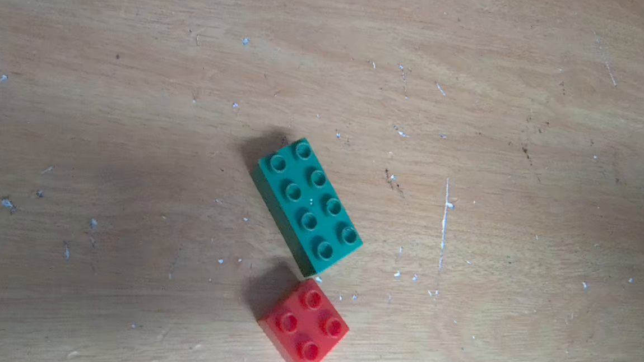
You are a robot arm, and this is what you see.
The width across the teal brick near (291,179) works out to 0.036 m.
